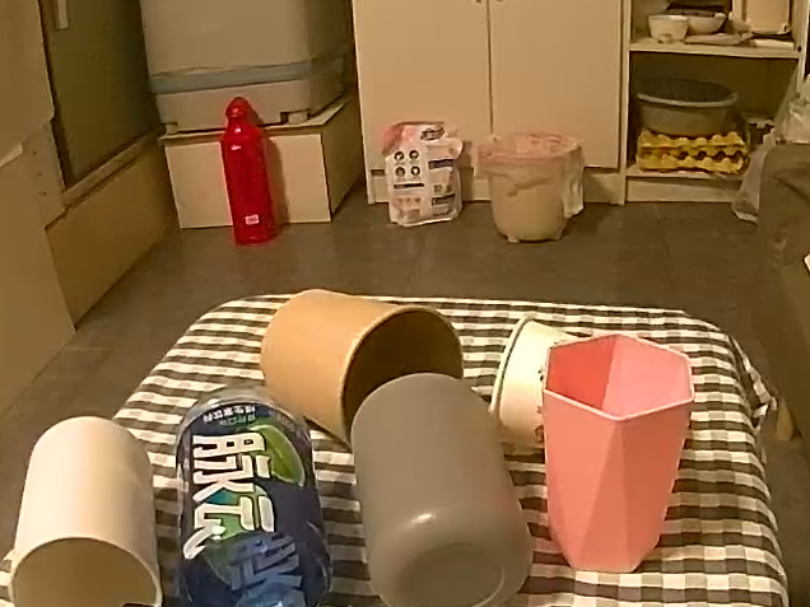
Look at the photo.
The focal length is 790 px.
If tape were laid horizontally from the left edge of the picture, which would it reach only using more tape, the grey cup at (436, 508) or the pink faceted cup at (614, 461)?
The pink faceted cup

Which way would a fan aimed from the grey cup at (436, 508) at the pink faceted cup at (614, 461) push the air, left or right as seen by the camera?
Right

